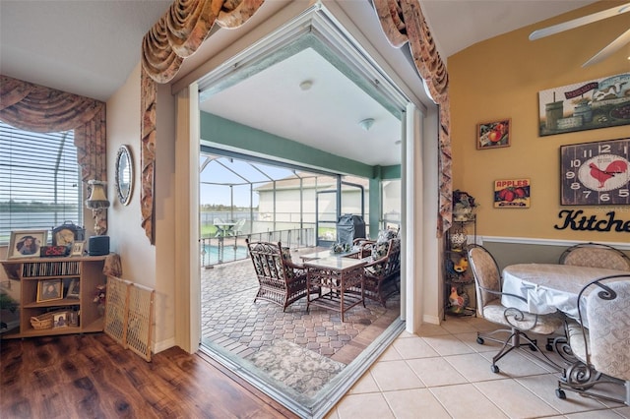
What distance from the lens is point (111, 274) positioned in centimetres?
249

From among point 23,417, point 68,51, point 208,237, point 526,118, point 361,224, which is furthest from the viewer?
point 361,224

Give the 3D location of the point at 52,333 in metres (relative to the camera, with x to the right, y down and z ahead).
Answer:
(-2.49, 1.18, 2.39)

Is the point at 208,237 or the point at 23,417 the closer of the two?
the point at 23,417

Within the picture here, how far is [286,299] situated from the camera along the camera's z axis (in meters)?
3.14

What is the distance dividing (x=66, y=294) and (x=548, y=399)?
13.8 feet

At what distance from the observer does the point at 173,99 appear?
223 centimetres

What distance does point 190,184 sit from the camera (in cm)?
211

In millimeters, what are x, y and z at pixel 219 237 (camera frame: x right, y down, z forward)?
(-2154, 630, 5652)

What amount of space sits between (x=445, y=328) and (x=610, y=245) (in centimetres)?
164

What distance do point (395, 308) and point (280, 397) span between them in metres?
2.07

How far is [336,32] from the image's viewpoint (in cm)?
156

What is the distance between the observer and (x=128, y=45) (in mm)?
2127

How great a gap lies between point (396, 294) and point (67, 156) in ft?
14.8

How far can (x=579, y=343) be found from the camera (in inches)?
60.5

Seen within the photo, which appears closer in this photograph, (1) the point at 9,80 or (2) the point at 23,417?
(2) the point at 23,417

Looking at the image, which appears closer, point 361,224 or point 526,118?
point 526,118

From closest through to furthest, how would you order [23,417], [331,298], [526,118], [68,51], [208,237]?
[23,417] < [68,51] < [526,118] < [331,298] < [208,237]

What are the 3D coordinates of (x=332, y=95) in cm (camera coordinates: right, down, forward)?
(22, -144, 319)

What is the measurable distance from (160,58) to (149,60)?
0.18 meters

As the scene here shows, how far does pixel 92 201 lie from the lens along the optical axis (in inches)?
101

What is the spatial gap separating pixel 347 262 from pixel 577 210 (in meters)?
2.35

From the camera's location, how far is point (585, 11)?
2367 millimetres
